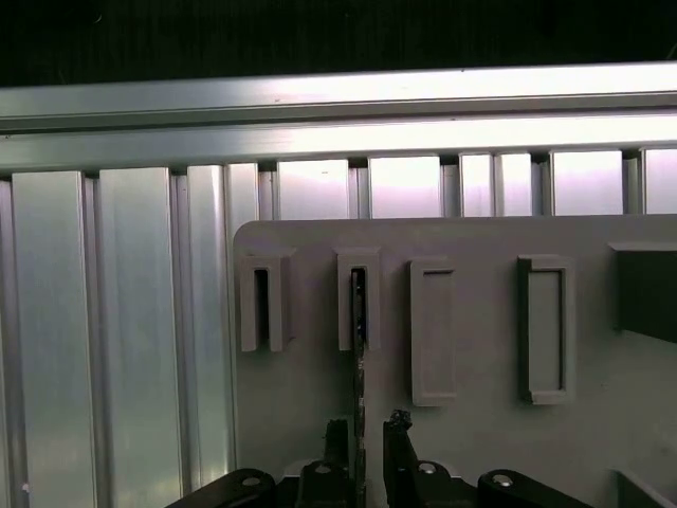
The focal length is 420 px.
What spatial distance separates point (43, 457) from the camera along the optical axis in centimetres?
18.7

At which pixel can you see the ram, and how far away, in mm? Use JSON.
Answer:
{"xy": [360, 339], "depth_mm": 159}

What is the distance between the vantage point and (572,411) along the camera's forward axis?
0.18m

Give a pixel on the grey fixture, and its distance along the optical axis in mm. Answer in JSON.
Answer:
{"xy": [476, 445], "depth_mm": 178}

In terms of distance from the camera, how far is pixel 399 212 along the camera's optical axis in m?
0.18

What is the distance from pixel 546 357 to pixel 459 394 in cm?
3.8

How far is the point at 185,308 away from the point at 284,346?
56 millimetres

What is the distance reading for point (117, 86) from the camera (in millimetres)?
181

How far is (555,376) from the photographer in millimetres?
167

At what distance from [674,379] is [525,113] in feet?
0.43

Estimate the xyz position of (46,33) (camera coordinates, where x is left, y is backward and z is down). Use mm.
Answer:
(693, -988, -539)

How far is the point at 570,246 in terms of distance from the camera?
0.576 ft

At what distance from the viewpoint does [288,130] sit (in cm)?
18.2

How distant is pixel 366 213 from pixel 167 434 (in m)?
0.13

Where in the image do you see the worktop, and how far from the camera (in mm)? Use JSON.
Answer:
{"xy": [106, 318], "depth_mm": 184}

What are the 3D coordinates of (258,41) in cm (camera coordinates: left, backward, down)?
(18.5, -98.0, -51.3)

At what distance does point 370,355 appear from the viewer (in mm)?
178
